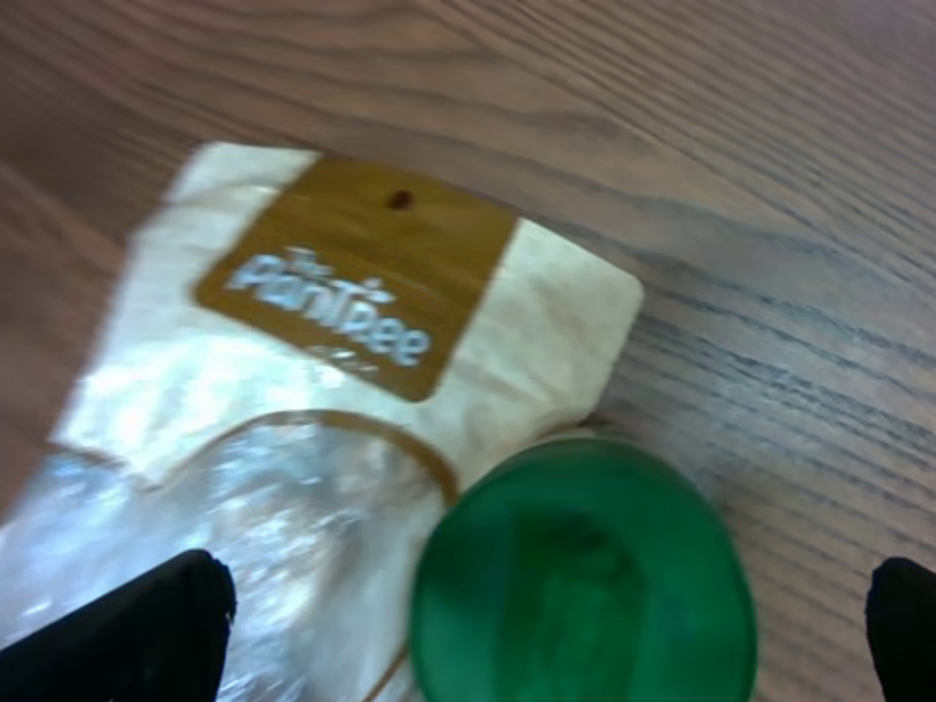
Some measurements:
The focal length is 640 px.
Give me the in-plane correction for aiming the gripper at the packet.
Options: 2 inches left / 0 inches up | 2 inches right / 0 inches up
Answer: 2 inches left / 0 inches up
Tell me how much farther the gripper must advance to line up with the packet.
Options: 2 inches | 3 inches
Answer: 3 inches
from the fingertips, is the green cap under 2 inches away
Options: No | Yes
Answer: Yes
